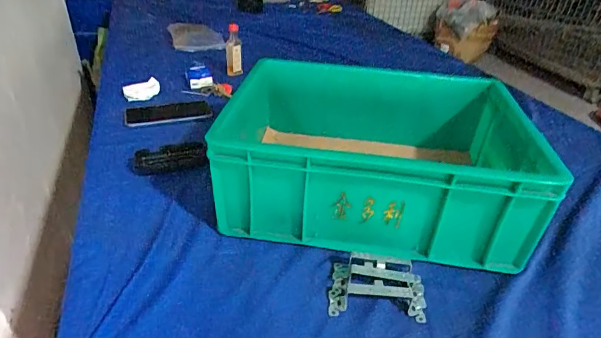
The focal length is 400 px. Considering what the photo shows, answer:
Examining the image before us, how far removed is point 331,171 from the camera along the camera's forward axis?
447mm

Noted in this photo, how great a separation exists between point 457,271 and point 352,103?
13.09 inches

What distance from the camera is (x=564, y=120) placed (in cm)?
85.5

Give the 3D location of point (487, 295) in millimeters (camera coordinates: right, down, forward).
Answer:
(219, 148, 465)

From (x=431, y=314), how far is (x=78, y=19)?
1609 mm

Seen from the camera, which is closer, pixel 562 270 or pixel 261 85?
pixel 562 270

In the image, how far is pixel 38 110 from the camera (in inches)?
42.51

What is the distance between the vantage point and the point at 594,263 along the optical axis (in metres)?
0.509

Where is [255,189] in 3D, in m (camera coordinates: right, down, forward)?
(-0.054, 0.025, 0.479)

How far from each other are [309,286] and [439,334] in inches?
5.81

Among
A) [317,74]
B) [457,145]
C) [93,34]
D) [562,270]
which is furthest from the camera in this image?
[93,34]

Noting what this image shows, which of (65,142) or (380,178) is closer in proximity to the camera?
(380,178)

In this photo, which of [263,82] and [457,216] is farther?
[263,82]

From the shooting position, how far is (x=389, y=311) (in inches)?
17.15

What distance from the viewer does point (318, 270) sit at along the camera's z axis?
0.481 meters

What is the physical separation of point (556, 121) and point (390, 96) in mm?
429

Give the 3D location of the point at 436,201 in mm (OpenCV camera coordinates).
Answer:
(158, 37, 461)

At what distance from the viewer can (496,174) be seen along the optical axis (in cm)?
42.0

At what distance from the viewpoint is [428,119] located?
702 millimetres

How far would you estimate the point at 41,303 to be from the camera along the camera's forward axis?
1.181 m

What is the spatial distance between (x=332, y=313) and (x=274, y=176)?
164 millimetres

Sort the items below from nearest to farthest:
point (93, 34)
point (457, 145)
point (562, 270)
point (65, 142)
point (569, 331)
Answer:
1. point (569, 331)
2. point (562, 270)
3. point (457, 145)
4. point (65, 142)
5. point (93, 34)

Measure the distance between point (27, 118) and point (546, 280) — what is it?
3.995 feet
